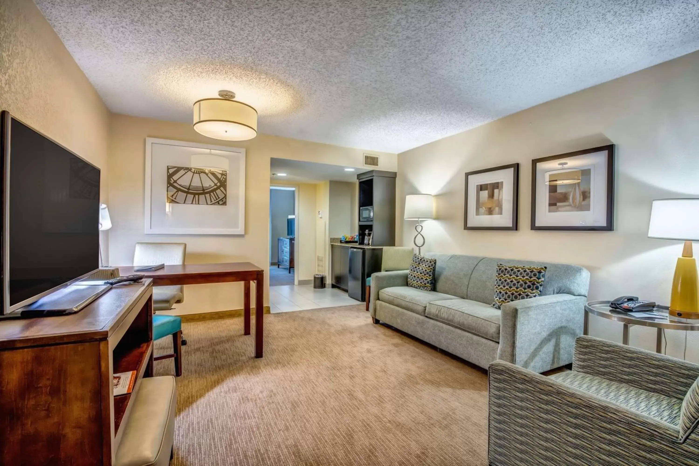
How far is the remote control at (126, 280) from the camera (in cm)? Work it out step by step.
Opposite edges: (104, 282), (144, 277)
True size across the line of sight ≈ 20.8 cm
Size in pixels = √((144 - 104)² + (282 - 277)²) = 40 px
Focal length ≈ 310 px
Distance = focal length · true size / size in pixels = 310 · 20.8 / 40 = 161.2 cm
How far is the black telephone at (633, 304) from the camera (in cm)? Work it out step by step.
Opposite edges: (609, 304), (656, 304)
True size across the line of sight ≈ 30.9 cm
Size in pixels = 656 - 609 = 47 px
Distance = focal length · true size / size in pixels = 310 · 30.9 / 47 = 203.8 cm
